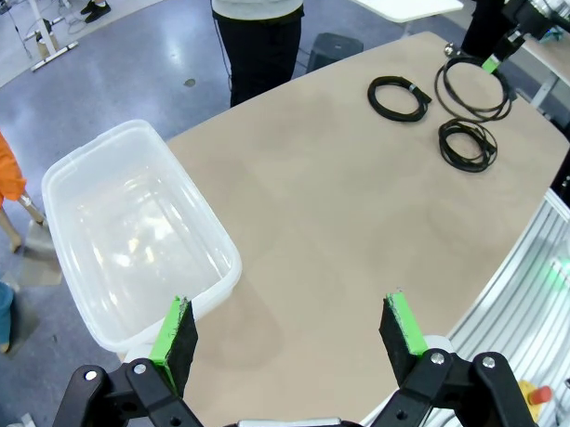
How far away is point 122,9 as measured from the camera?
2661 millimetres

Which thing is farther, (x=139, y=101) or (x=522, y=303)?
(x=139, y=101)

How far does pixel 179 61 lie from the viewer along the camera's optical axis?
2188 millimetres

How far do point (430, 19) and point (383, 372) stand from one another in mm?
3328

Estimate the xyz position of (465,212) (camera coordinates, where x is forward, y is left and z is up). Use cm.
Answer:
(58.8, -34.8, 0.3)

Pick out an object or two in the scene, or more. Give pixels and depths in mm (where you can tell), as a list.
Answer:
- coils (398, 97): 747 mm
- clear bin (94, 148)

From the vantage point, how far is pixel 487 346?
59.3cm

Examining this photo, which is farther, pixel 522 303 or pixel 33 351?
pixel 33 351

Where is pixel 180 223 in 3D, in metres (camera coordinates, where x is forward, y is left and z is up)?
(0.537, 0.171, -0.016)

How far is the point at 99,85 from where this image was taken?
2.041 meters

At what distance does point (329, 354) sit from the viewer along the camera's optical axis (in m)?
0.451

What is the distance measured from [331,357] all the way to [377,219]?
248mm

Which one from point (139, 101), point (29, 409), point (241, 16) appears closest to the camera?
point (241, 16)

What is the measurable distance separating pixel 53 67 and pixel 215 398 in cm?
298.1

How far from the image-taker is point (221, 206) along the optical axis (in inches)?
22.30

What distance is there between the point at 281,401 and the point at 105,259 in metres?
0.349

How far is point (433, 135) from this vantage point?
2.251ft

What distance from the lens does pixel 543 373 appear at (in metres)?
0.553
